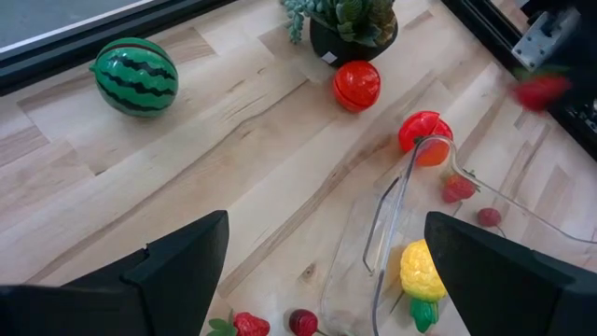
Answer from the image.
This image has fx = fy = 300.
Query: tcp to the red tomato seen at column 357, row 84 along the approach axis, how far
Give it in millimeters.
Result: 238
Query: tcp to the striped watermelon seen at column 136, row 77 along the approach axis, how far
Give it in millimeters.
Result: 141
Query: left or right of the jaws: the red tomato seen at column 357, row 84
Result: right
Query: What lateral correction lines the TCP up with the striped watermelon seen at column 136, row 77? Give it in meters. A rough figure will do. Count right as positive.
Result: -0.14
